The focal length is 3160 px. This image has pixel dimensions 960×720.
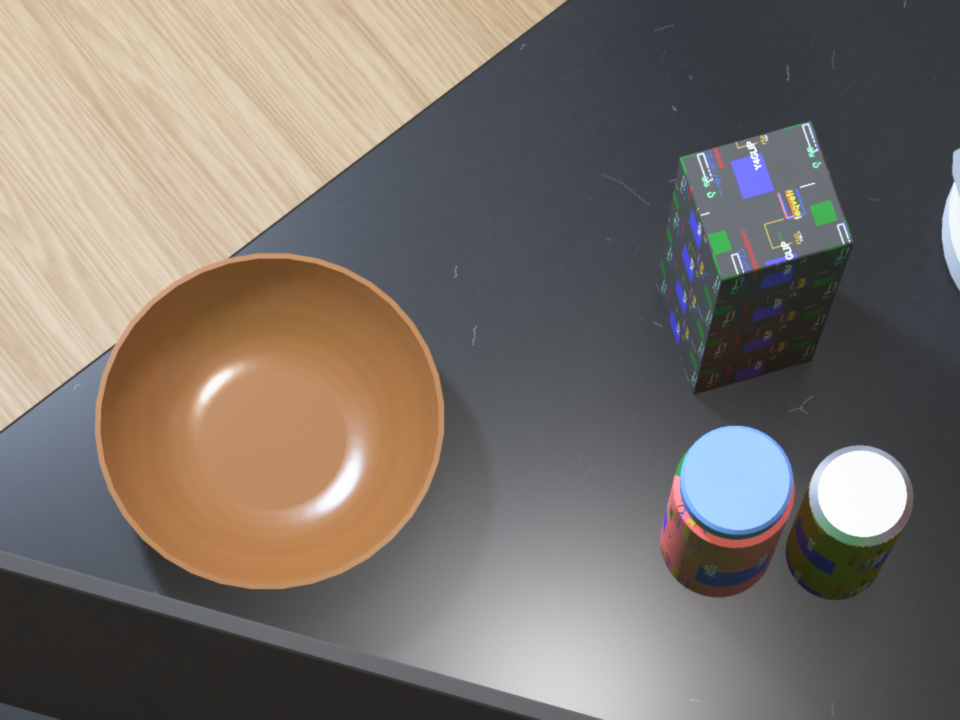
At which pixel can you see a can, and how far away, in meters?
[848, 522], 1.601 meters

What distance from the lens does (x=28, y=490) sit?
1742mm

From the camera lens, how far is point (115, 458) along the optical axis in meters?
1.710

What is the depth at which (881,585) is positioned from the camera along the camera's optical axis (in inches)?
68.05

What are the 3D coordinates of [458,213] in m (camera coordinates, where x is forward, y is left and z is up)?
(1.790, 0.012, 0.083)

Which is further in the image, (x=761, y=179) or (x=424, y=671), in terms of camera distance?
(x=761, y=179)

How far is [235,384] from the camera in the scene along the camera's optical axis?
1756mm

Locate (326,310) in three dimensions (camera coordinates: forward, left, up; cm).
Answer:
(175.0, 8.5, 2.7)

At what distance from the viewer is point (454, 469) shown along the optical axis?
5.731ft

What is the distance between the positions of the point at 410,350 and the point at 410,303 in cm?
5.4

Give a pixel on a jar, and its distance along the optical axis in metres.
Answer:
(726,511), 1.594 metres

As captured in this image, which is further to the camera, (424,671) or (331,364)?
(331,364)

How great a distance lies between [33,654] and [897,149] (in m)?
0.621

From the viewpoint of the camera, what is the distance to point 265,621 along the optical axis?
172.1 centimetres

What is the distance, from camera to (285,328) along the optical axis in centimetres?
175.8

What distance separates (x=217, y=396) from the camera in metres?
1.754

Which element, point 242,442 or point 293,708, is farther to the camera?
point 242,442

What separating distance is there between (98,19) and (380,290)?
1.025m

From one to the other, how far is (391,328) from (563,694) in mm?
221
